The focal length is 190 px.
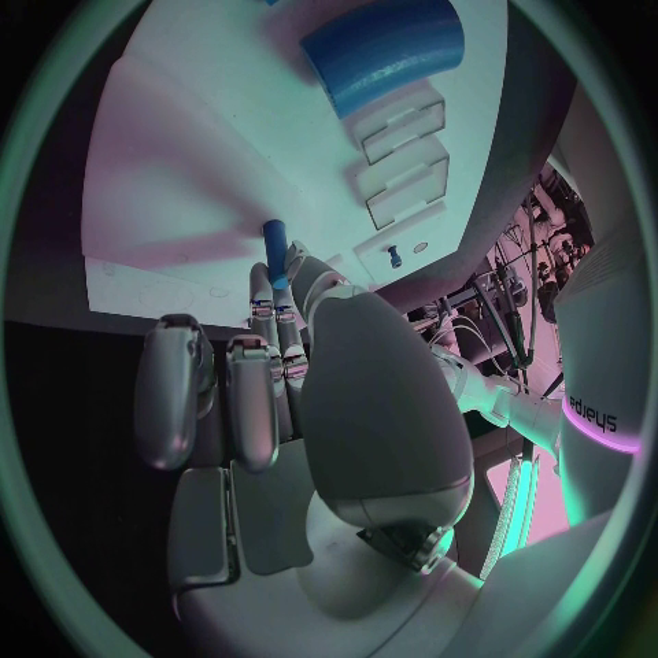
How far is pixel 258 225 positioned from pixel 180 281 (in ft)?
0.31

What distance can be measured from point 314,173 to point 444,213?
154 millimetres

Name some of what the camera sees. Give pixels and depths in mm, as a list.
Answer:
- small blue peg (274,250): 123 mm

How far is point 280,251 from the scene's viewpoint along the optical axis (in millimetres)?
123

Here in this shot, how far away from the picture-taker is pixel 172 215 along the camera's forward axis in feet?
0.29

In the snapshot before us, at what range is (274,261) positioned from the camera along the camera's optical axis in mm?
123

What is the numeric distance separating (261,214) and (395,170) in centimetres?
9.7

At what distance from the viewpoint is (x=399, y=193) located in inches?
4.62

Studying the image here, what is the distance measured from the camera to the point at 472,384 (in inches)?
13.36

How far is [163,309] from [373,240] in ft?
0.81

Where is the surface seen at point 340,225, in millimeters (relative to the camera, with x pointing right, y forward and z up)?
(15, 160, 76)

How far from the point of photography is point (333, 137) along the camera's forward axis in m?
0.09

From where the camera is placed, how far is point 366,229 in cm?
17.3

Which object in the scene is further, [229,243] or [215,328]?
[215,328]

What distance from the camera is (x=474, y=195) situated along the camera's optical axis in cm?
14.9

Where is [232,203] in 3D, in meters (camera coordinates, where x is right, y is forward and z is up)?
(-0.062, 0.105, 0.067)

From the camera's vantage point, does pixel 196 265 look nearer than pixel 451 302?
Yes
